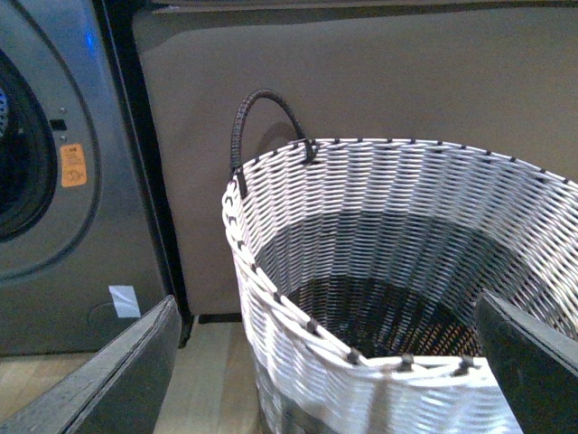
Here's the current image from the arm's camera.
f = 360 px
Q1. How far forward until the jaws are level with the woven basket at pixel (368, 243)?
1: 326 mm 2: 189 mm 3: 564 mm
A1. 1

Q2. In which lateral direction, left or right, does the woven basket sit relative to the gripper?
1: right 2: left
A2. 1

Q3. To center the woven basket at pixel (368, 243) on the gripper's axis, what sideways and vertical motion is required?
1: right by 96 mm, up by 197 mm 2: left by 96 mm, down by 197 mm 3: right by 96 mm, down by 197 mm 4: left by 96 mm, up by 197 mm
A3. 3

